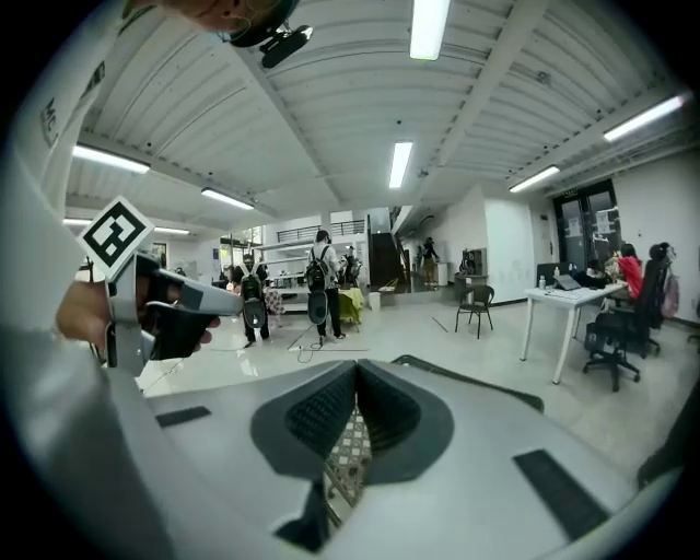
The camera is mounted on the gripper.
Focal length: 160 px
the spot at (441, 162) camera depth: 2.23 meters
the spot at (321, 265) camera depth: 2.22 meters
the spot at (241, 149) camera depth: 1.72 meters
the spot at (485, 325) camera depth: 2.26 meters
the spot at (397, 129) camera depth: 1.75 meters
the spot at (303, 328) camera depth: 3.07 meters
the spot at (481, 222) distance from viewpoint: 3.09 meters
